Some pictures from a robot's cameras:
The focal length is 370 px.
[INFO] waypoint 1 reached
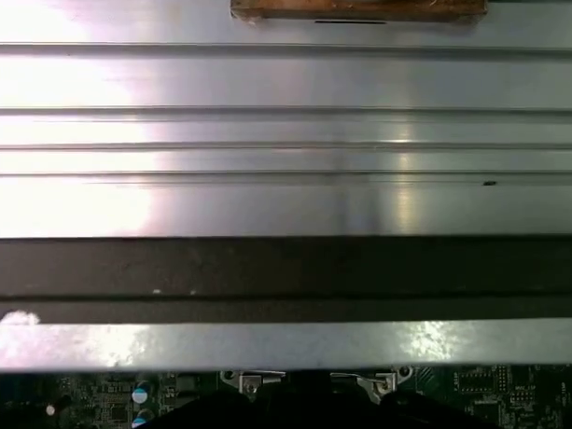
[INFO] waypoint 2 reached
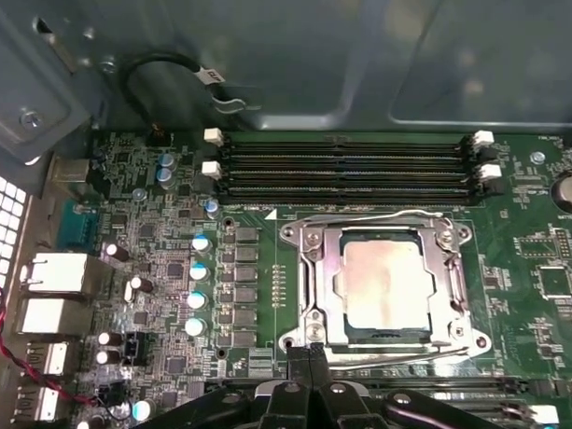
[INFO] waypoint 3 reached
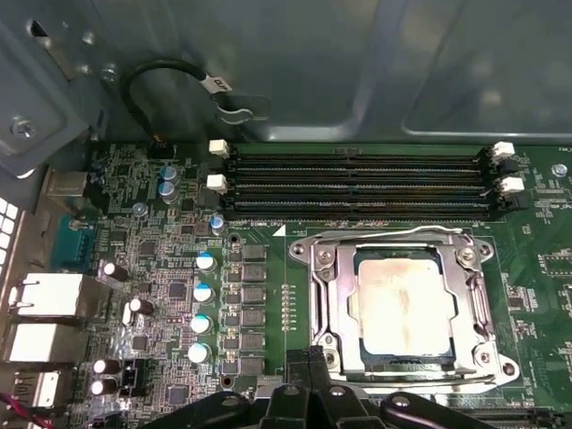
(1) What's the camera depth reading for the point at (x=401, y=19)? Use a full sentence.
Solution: The distance from the camera to the point at (x=401, y=19) comes out to 0.138 m.
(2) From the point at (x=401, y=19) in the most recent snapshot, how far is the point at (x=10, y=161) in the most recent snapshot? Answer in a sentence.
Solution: The distance of the point at (x=401, y=19) in the most recent snapshot from the point at (x=10, y=161) in the most recent snapshot is about 0.156 m.
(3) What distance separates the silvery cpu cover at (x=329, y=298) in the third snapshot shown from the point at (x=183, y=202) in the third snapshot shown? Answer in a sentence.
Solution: The vector from the silvery cpu cover at (x=329, y=298) in the third snapshot shown to the point at (x=183, y=202) in the third snapshot shown has a length of 0.089 m.
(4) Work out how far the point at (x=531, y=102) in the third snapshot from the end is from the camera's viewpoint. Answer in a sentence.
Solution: From where the picture was taken, the point at (x=531, y=102) in the third snapshot from the end is about 0.239 m away.
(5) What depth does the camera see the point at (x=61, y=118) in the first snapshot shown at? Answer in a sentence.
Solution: The z-distance from the camera to the point at (x=61, y=118) in the first snapshot shown is 0.226 m.
